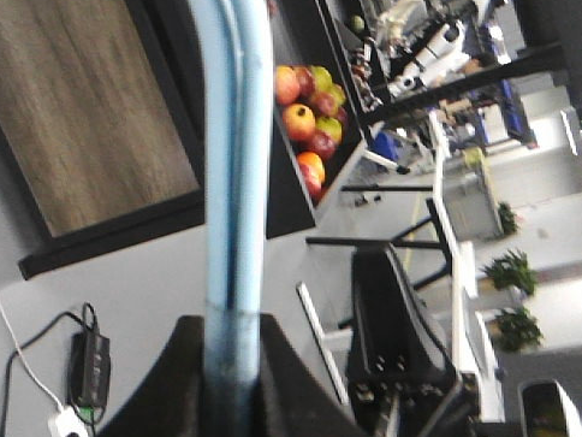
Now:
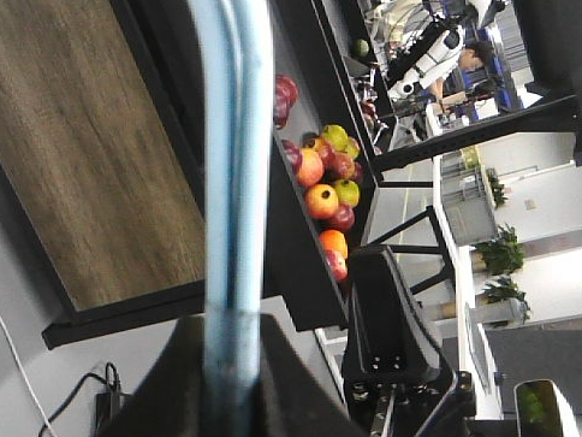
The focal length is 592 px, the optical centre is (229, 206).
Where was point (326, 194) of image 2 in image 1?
[301, 111]
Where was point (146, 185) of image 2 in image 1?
[120, 96]
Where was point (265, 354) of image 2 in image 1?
on the gripper
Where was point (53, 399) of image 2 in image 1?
[26, 328]
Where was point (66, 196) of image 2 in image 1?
[44, 113]
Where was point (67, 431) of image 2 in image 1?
[40, 364]
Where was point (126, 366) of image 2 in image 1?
[106, 315]
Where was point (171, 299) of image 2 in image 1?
[145, 219]
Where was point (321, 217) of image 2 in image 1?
[298, 137]
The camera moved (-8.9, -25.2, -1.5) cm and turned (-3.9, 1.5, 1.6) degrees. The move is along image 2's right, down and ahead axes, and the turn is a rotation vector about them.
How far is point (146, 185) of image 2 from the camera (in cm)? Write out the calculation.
Same point in image 1: (120, 96)
Lens distortion: small
Without the rotation = (120, 96) rotated by (3.9, -1.5, -1.6) degrees = (98, 56)
Disparity in y = 56 - 185 = -129 px
Pixels from centre = 56 - 206 = -150 px
Depth = (focal length * move down - pixels from centre * move ahead) / disparity = (592 * (-25.2) - (-150) * (-1.5)) / (-129) = (-14918.4 - 225) / (-129) = -15143.4 / (-129) = 117.4 cm
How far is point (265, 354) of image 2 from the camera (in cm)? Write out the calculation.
Same point in image 1: it moves with the camera, so can't triangulate
Estimated depth ~ 9.3 cm
